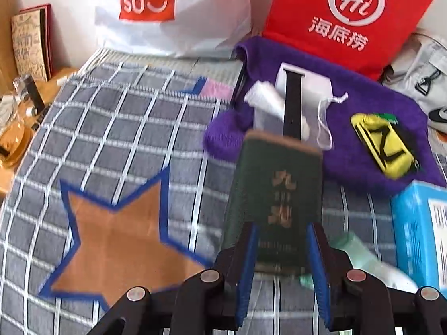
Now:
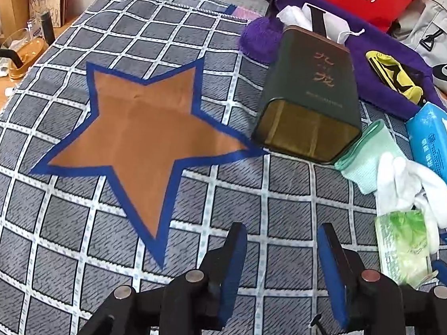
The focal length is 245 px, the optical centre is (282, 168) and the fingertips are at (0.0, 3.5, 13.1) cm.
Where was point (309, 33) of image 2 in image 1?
[272, 137]
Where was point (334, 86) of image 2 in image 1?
[291, 225]
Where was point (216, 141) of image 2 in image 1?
[185, 269]
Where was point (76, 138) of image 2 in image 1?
[67, 266]
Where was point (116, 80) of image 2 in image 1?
[89, 205]
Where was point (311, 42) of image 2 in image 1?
[273, 154]
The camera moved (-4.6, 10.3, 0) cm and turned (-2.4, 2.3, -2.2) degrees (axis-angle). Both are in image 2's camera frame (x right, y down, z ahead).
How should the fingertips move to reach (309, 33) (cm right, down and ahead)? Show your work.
In image 1: (272, 137)
Lens distortion: too large to triangulate
Estimated depth ~ 22.7 cm
Right of the camera ~ 2.8 cm
Down from the camera ~ -14.1 cm
From the fingertips = (right, down, depth) - fingertips = (2.8, -14.1, 22.7) - (0.0, 3.5, 13.1) = (2.8, -17.6, 9.6) cm
Would closing now pinch that exact spot? no
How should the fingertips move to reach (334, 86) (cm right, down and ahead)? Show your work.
In image 1: (291, 225)
Lens distortion: small
Without the rotation = (291, 225) rotated by (2.4, -2.3, 2.2) degrees = (279, 214)
Parallax in y = 214 - 86 = 128 px
Pixels from centre = 214 - 168 = 46 px
Depth = (focal length * move down - pixels from centre * move ahead) / parallax = (245 * 10.3 - 46 * 0) / 128 = (2523.5 - 0) / 128 = 2523.5 / 128 = 19.7 cm
Right of the camera ~ 4.5 cm
Down from the camera ~ -6.9 cm
From the fingertips = (right, down, depth) - fingertips = (4.5, -6.9, 19.7) - (0.0, 3.5, 13.1) = (4.5, -10.4, 6.6) cm
Would closing now pinch that exact spot? no
